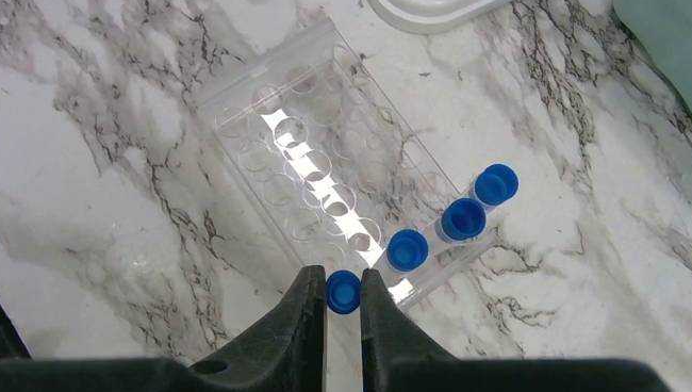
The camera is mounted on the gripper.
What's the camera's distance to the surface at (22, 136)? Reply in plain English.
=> The camera is 241 millimeters from the surface at (22, 136).
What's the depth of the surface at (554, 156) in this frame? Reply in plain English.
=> Somewhere near 248 millimeters.
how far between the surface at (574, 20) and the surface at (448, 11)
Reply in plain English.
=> About 78 millimeters, straight-line.
